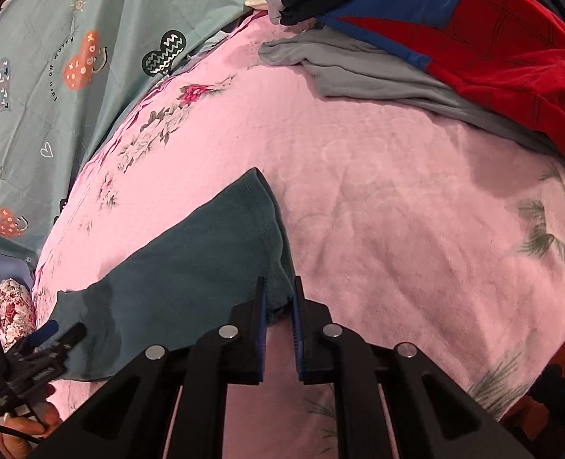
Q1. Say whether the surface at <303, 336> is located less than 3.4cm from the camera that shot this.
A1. no

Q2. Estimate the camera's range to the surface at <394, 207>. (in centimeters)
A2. 12.7cm

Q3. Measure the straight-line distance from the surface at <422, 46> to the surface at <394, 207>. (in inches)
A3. 8.3in

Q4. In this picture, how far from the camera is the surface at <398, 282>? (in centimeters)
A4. 10.9cm

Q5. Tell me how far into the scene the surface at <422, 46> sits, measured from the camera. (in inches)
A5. 6.8in

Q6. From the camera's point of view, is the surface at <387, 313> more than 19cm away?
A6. no

